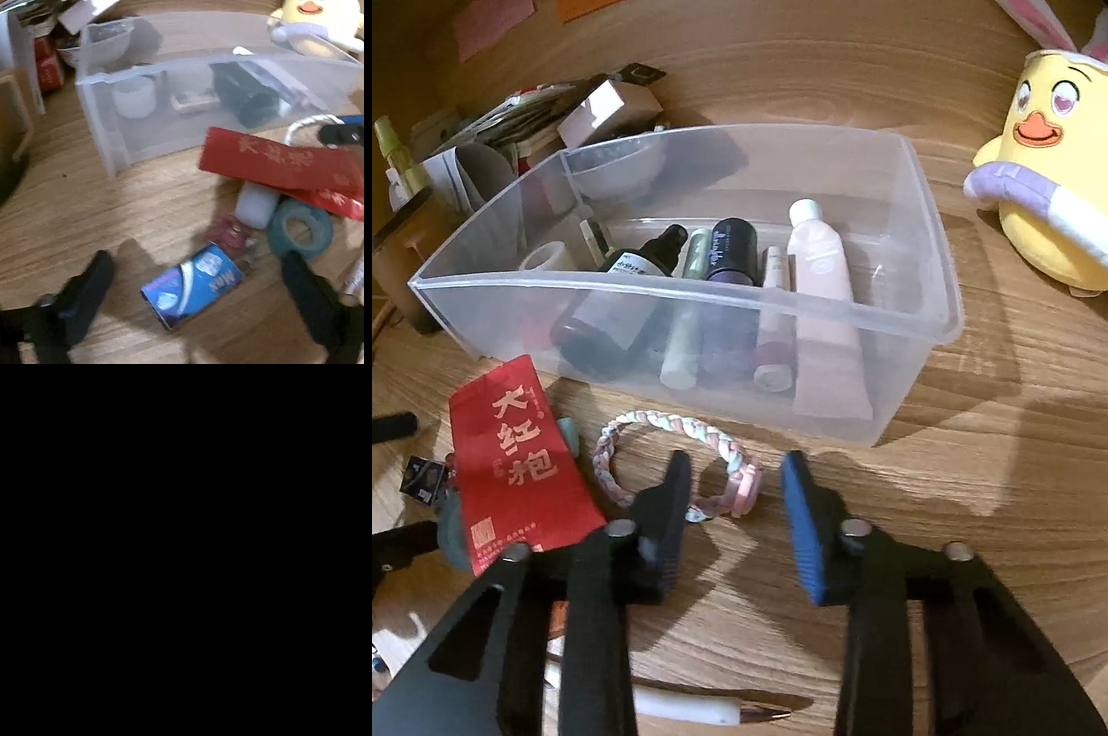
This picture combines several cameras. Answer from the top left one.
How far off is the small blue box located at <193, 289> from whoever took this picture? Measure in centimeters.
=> ~11 cm
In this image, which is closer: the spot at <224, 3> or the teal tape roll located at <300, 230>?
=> the teal tape roll located at <300, 230>
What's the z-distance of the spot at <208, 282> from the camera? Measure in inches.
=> ~4 in
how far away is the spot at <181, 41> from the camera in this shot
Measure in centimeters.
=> ~24 cm
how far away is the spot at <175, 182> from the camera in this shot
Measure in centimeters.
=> ~16 cm
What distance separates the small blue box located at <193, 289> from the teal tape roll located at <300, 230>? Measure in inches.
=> ~3 in
